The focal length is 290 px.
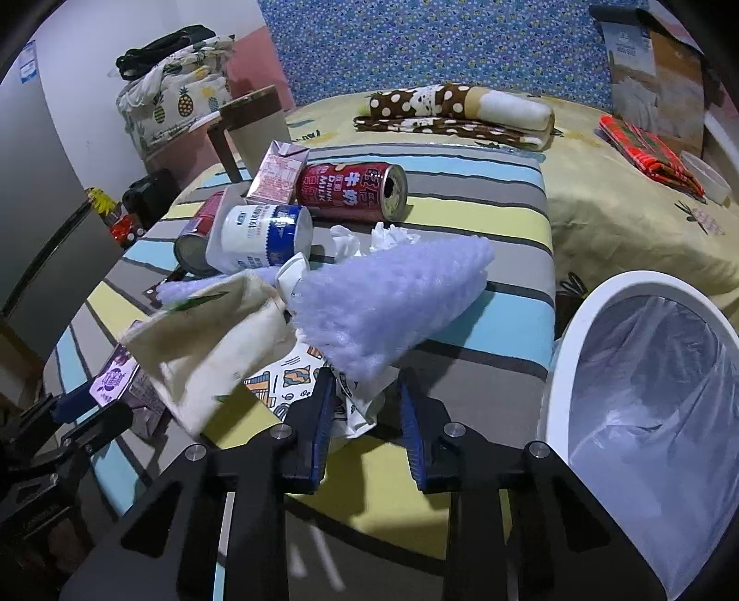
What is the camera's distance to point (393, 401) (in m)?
0.131

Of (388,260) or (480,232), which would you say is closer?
(388,260)

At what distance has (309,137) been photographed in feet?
2.389

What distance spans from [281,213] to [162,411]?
0.509 ft

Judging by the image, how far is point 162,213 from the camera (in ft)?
3.072

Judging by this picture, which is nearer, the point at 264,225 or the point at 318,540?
the point at 318,540

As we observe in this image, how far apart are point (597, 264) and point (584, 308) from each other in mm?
371

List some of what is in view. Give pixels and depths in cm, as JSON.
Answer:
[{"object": "white bin", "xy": [568, 350], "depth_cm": 11.6}, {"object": "printed paper wrapper", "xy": [296, 383], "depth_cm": 13.2}]

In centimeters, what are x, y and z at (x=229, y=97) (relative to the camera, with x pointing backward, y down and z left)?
(-91.6, -94.2, 59.2)

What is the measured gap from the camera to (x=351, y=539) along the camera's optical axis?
0.092 m

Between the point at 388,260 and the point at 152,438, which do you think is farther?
the point at 152,438

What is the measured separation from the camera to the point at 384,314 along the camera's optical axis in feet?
0.330

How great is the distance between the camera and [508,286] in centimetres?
16.0

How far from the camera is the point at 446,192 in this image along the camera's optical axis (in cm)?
24.3

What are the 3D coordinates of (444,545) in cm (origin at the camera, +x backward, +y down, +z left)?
(-8.2, 9.7, -3.4)

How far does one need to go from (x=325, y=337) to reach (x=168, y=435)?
0.137 m

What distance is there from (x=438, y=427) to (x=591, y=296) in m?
0.134

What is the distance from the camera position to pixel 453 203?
229 millimetres
